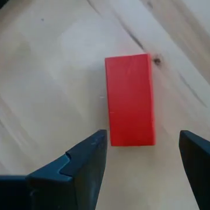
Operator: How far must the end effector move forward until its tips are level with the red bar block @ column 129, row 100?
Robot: 2.3 cm
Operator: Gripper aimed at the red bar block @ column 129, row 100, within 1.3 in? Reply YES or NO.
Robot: YES
